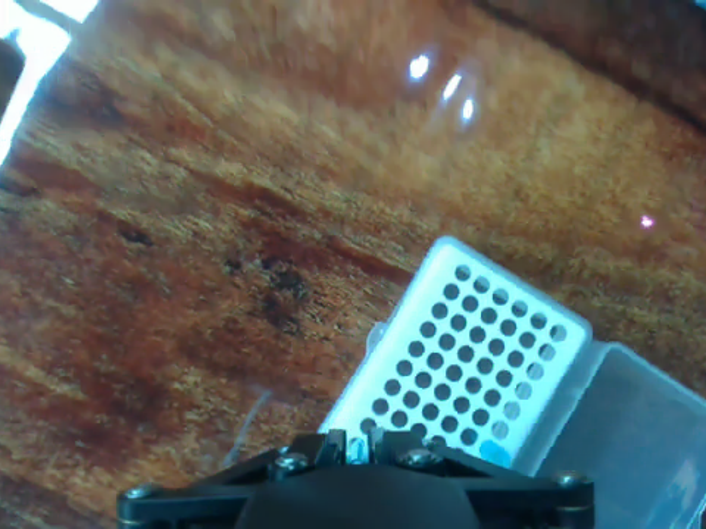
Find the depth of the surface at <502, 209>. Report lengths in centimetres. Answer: 39.2
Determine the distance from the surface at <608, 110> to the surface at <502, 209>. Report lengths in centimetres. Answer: 8.7
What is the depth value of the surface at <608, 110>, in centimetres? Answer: 39.5
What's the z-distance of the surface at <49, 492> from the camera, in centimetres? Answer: 38.7
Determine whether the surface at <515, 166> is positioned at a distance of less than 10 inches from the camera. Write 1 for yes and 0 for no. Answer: 0
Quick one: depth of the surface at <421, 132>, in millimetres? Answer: 397
